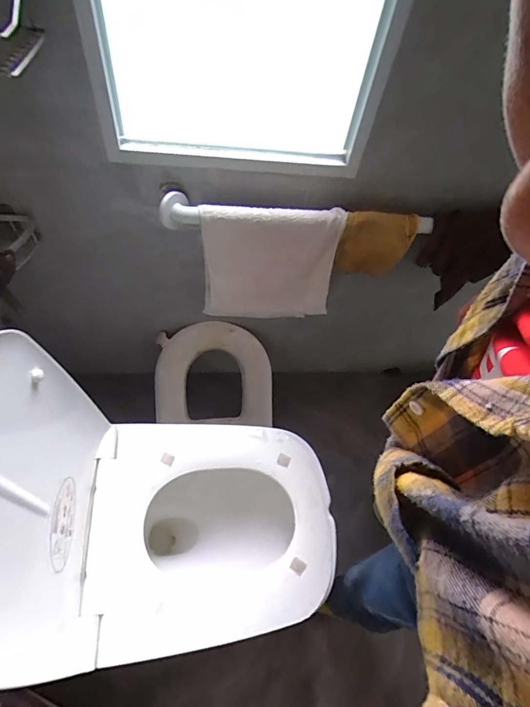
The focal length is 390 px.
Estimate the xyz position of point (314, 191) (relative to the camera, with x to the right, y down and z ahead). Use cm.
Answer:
(11.2, -36.8, 88.5)

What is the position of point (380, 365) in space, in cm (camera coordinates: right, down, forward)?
(46.5, 5.0, 157.4)

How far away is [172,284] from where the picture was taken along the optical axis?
1.109 meters

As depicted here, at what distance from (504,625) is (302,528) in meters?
0.761

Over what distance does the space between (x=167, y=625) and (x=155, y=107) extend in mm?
943

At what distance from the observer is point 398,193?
0.895 m

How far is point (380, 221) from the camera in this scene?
2.837 feet

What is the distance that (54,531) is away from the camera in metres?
0.622

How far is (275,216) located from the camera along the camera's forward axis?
83.5cm

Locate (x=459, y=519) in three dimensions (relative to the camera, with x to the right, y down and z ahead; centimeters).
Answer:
(7.4, 6.3, 14.9)

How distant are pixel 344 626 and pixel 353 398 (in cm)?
77.1

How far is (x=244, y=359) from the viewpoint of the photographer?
130.3 cm

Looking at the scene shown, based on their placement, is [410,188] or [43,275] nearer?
[410,188]

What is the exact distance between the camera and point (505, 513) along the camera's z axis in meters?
0.166

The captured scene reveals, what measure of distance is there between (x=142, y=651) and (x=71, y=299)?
34.68 inches

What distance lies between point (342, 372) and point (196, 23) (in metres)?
1.298

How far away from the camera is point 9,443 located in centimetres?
70.7

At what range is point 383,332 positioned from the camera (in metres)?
1.369

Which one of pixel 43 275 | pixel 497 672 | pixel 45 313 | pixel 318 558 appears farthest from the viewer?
pixel 45 313

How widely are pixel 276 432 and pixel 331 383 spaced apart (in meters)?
0.718

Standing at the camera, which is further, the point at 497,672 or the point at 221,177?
the point at 221,177

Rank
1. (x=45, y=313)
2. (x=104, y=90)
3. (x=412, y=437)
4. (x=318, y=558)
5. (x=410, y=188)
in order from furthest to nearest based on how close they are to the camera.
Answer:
(x=45, y=313) → (x=410, y=188) → (x=318, y=558) → (x=104, y=90) → (x=412, y=437)

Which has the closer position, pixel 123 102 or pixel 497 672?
pixel 497 672
